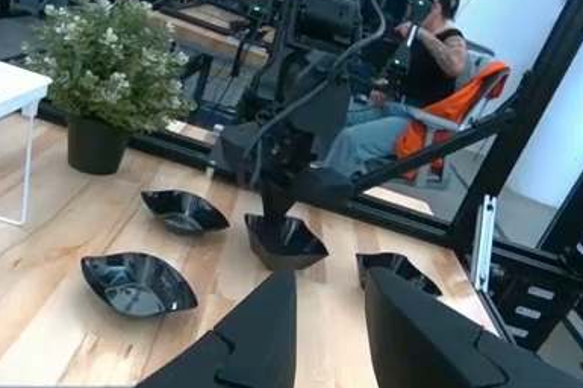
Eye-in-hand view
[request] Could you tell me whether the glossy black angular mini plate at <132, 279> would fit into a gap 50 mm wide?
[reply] No.
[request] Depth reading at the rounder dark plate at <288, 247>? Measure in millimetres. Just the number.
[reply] 587
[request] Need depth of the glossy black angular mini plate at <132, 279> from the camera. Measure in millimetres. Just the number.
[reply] 449
